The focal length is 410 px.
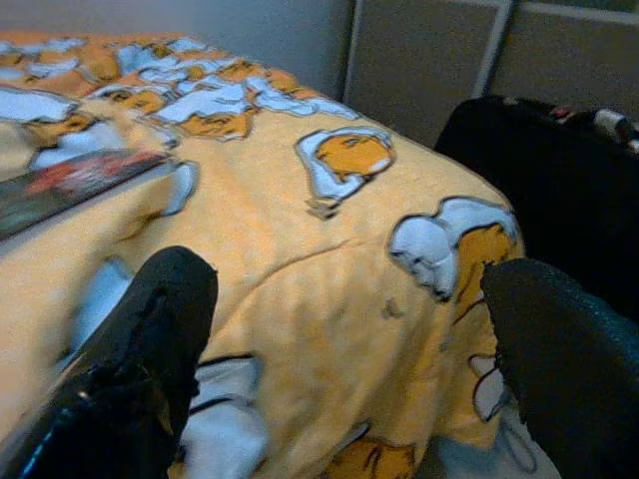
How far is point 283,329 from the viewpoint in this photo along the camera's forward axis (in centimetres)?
38.0

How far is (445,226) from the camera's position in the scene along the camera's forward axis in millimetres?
504

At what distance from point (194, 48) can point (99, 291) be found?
3.374 feet

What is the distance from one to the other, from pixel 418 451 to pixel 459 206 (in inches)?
13.72

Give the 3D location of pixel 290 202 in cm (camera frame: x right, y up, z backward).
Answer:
(-3.2, 4.1, -46.8)

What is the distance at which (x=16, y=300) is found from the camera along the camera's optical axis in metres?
0.273

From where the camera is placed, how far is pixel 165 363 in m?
0.069

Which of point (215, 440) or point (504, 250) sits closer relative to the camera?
point (215, 440)

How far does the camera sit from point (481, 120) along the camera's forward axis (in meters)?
1.029

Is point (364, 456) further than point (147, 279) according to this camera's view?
Yes

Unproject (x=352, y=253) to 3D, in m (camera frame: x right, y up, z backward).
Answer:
(0.038, -0.018, -0.440)

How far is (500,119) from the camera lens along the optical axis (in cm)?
98.6

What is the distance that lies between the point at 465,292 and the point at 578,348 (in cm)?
47.6

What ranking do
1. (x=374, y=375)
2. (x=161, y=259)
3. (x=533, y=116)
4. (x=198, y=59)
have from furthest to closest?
(x=198, y=59)
(x=533, y=116)
(x=374, y=375)
(x=161, y=259)

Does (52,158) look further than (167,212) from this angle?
Yes

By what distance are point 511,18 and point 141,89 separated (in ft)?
3.212

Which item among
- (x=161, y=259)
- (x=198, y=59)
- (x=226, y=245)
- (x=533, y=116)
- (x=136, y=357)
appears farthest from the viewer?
(x=198, y=59)

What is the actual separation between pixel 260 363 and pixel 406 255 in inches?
8.09

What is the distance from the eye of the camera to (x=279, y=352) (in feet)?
1.243

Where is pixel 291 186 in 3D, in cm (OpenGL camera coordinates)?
(-3.3, 6.2, -49.5)

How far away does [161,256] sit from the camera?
9.1 centimetres

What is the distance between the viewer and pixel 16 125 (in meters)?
0.470

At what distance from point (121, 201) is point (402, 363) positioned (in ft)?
1.166
